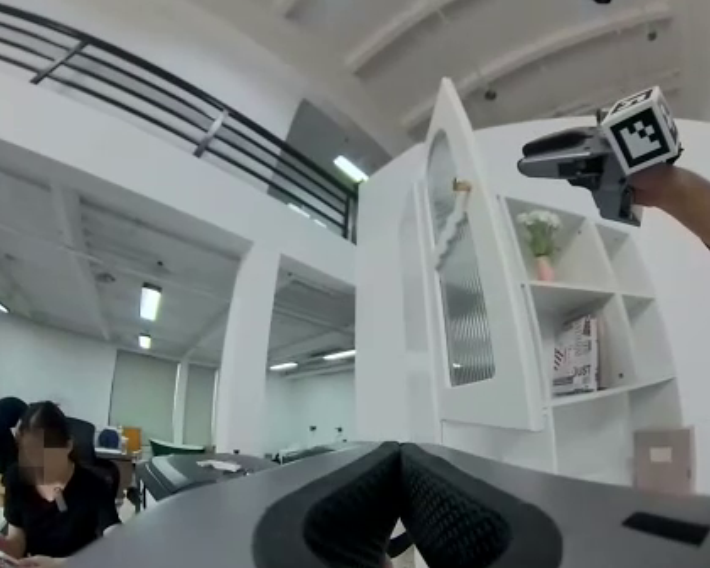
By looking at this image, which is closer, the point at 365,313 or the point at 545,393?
the point at 545,393

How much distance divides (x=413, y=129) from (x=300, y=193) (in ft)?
11.467

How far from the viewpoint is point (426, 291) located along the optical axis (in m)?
0.554

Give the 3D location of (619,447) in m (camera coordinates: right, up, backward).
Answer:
(1.077, -0.655, -0.580)

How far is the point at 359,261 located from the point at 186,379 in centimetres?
562.2

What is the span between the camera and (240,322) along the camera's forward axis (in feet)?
5.127

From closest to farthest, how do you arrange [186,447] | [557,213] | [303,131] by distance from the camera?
1. [557,213]
2. [303,131]
3. [186,447]

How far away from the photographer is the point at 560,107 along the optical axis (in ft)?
10.040

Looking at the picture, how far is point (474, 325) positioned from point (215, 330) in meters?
4.437

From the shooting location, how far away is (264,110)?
2651 mm

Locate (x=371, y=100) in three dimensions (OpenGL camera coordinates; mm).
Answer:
(190, 3303, -4175)

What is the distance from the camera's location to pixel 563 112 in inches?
120.31

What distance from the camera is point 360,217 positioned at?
107.59 inches

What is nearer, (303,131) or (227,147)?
(227,147)

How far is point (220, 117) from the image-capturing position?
204.1cm

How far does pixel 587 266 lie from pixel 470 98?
4.698 metres

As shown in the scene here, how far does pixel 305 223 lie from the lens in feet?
7.157
